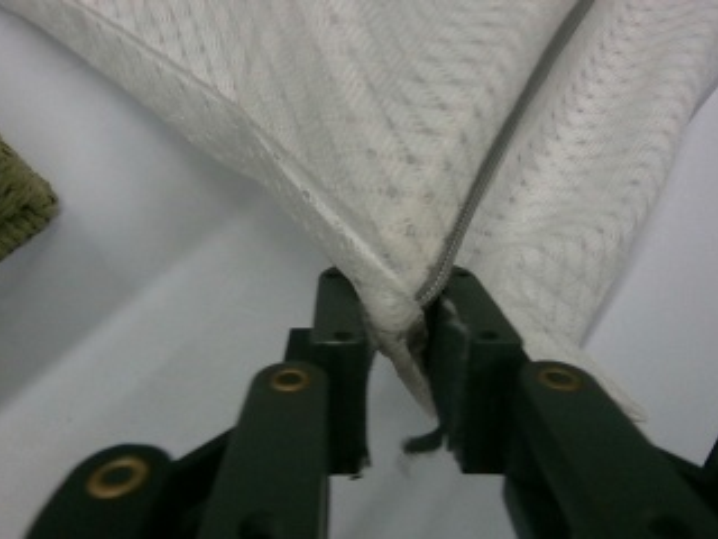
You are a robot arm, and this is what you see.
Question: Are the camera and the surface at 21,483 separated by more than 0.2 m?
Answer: No.

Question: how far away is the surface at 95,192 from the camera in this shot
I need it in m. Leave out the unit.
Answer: 0.164

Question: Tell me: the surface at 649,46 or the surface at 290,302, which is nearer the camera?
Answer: surface at 290,302

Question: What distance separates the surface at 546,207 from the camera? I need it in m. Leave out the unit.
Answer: 0.163

